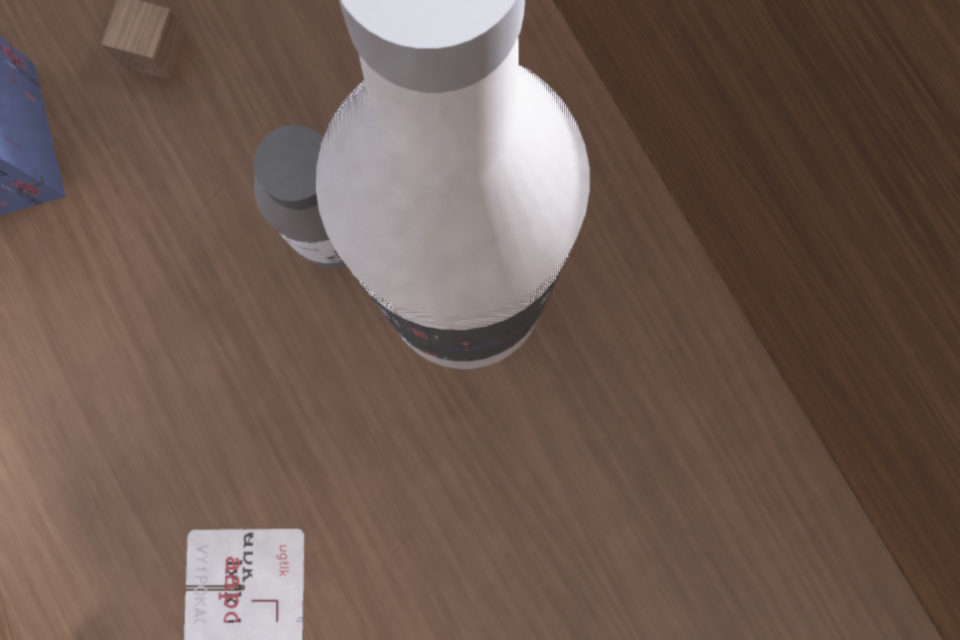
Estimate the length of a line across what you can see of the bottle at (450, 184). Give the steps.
Real span ≈ 7.3 cm
Edges: (316, 184), (588, 184)
Span in pixels = 588 - 316 = 272 px
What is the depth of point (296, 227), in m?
0.362
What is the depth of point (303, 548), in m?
0.415
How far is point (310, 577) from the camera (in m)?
0.414
